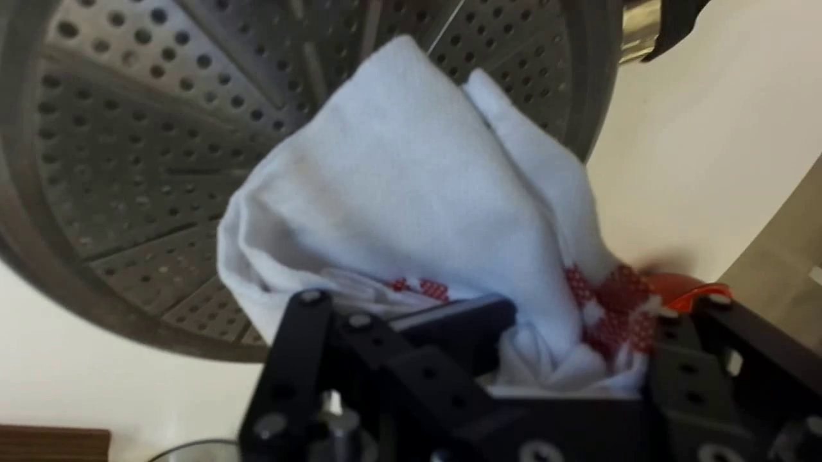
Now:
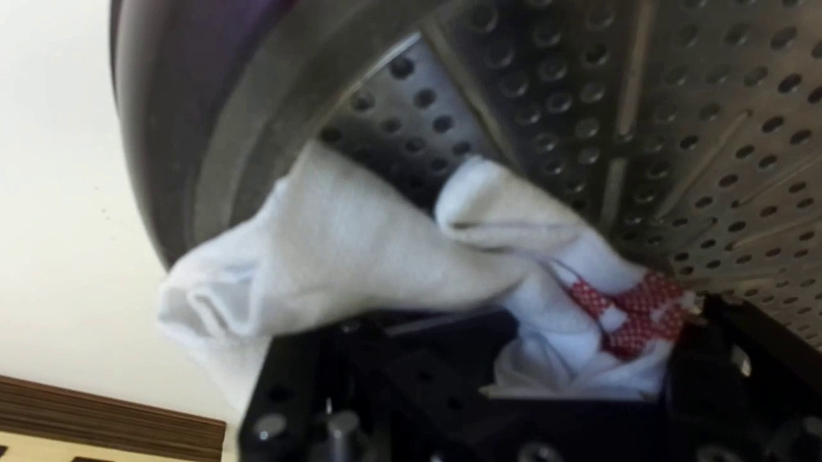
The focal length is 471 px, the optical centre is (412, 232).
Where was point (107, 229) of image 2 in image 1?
out of view
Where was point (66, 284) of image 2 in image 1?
out of view
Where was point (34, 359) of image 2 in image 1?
out of view
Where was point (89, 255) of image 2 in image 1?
out of view
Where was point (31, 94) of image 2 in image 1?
out of view
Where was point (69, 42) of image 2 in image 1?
out of view
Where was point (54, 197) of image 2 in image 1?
out of view
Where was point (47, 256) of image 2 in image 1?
out of view
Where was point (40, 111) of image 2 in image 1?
out of view
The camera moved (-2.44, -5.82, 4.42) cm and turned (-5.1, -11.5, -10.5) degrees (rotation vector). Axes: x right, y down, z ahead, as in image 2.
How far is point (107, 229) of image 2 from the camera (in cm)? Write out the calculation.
Same point in image 1: out of view, so can't triangulate
Estimated depth ≈ 18.7 cm
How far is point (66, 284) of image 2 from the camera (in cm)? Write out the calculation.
Same point in image 1: out of view, so can't triangulate
Estimated depth ≈ 20.7 cm
